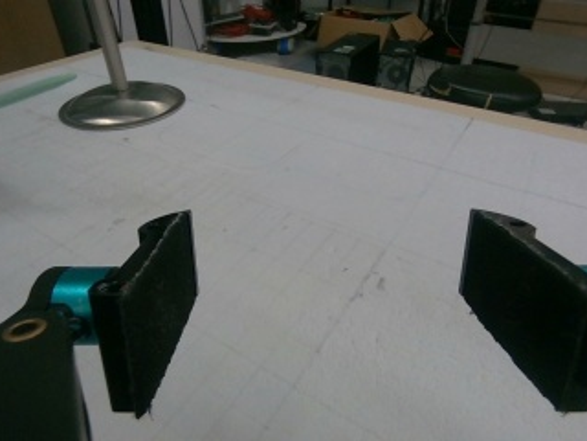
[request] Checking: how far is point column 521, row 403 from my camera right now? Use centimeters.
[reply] Looks like 19.3 cm.
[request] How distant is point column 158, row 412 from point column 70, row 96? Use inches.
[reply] I'd say 18.5 in.
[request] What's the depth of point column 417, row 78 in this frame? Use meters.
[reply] 2.361 m from the camera.
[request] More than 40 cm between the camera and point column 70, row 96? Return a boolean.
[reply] True
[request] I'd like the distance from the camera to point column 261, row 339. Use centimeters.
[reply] The camera is 22.1 cm from point column 261, row 339.
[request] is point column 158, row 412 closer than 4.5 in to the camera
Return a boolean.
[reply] False
